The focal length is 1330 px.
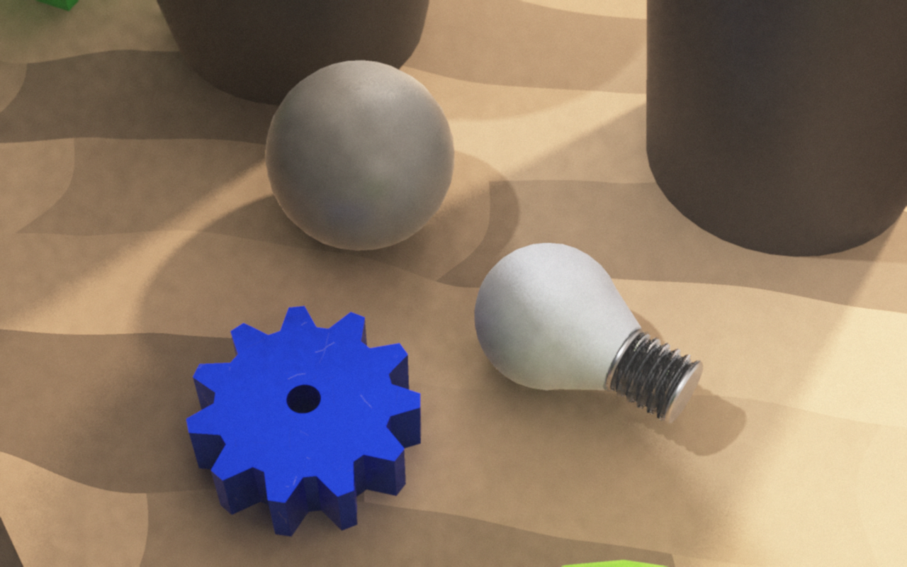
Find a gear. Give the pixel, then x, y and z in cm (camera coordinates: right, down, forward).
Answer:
(305,420), at (-2.8, 2.6, 24.8)

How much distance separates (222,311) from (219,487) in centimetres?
4.8

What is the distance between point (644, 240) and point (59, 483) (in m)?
0.133

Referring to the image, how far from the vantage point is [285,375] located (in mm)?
254

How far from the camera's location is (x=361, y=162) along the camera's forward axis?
0.855ft

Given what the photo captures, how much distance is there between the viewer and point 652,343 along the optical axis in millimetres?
250

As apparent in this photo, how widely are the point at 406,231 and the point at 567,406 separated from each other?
0.049 metres

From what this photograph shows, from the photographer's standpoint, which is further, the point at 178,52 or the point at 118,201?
the point at 178,52

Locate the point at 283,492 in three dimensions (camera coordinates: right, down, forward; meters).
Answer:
(-0.031, 0.038, 0.238)

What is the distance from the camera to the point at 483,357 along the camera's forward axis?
0.273m

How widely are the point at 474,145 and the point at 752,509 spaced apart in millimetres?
108

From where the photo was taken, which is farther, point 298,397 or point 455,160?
point 455,160

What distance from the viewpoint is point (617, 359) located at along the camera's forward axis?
249 mm

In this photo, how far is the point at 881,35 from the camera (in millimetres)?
229

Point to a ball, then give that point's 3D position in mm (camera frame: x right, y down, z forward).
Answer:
[360,155], at (-18, -25, 260)

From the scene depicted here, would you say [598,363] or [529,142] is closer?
[598,363]

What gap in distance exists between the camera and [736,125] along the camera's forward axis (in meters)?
0.261

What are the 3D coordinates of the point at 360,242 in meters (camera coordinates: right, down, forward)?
(-0.019, -0.008, 0.273)

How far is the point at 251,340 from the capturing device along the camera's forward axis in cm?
25.9
